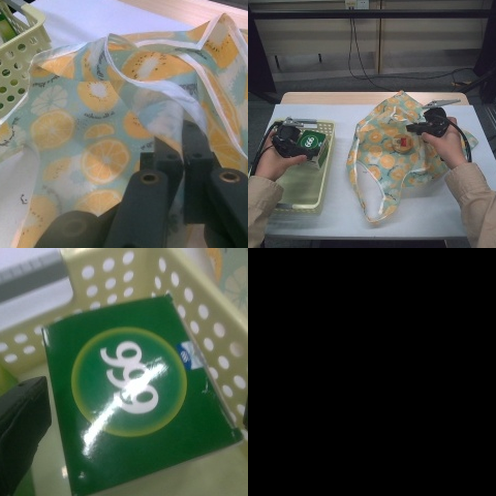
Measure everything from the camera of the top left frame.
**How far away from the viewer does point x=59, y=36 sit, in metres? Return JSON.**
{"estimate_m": 0.403}

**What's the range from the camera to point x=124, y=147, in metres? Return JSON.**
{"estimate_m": 0.246}

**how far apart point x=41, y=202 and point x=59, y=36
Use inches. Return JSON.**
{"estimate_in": 10.8}

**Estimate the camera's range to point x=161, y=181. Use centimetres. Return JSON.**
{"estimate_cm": 6.9}

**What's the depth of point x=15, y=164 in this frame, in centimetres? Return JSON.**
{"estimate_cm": 26.7}

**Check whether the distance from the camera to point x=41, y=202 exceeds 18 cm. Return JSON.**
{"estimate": true}

